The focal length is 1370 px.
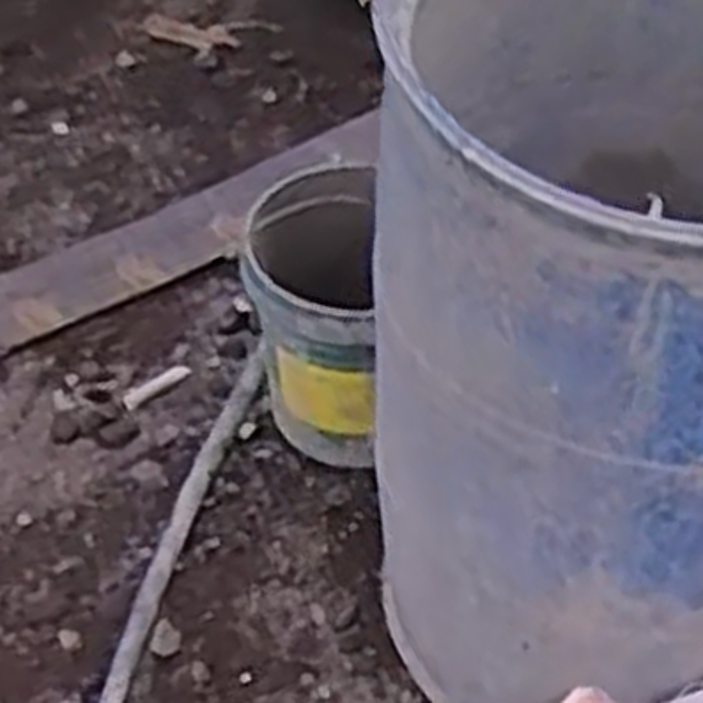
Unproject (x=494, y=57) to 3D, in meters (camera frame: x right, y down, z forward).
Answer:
(0.140, -0.283, 1.335)

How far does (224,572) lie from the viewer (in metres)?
1.635

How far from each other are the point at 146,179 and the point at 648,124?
92.2 cm

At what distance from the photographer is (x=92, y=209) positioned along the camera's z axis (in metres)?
2.048

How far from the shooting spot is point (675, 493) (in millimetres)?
1083

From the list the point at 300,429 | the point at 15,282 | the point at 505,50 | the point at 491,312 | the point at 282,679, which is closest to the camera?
the point at 491,312

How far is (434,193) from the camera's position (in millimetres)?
1025

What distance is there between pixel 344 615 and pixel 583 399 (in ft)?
2.087

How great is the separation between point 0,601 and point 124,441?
0.860 ft

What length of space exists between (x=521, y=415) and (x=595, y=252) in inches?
7.86

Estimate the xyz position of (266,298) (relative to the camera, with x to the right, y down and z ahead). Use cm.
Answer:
(-9.6, -6.0, 160.7)

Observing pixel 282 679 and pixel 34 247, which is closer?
pixel 282 679

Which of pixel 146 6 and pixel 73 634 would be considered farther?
pixel 146 6

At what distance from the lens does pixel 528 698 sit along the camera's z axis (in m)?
1.354

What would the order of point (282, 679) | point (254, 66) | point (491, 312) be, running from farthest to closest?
point (254, 66) > point (282, 679) > point (491, 312)

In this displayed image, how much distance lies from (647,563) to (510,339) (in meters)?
0.264

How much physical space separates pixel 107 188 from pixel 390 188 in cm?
103.3

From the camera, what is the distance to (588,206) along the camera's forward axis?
36.75 inches

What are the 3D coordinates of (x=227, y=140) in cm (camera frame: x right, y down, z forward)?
(-18.6, -32.1, 215.7)

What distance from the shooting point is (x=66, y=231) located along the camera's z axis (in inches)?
80.13

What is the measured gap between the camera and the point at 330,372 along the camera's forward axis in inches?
63.23

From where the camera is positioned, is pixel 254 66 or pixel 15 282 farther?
pixel 254 66

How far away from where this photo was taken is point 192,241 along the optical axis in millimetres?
1932
